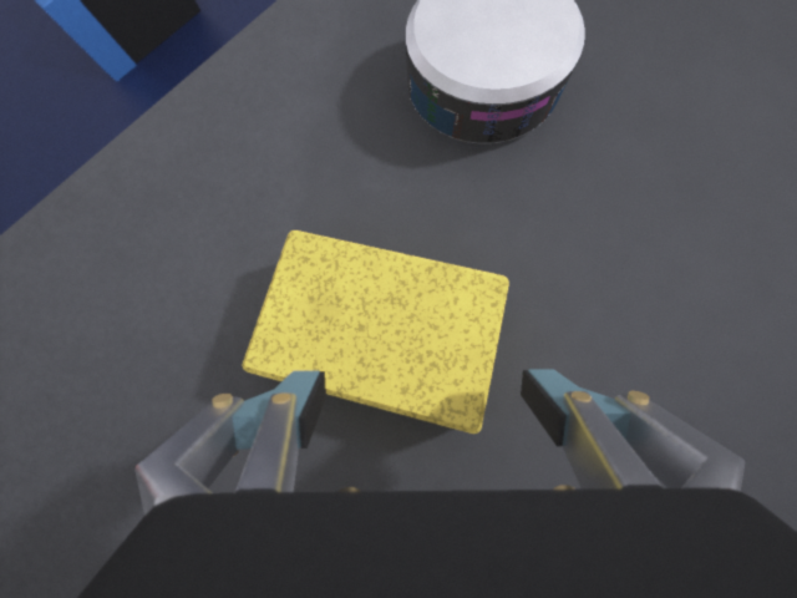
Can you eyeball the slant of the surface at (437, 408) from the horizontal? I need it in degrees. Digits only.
0
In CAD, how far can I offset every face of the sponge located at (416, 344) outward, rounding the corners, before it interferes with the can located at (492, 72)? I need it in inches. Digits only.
3.0
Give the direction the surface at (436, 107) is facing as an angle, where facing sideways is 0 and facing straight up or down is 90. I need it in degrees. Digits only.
0
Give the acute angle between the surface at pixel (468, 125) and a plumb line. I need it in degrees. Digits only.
0
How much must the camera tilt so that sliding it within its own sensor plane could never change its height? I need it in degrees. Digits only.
14
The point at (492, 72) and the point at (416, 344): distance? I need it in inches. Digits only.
5.0
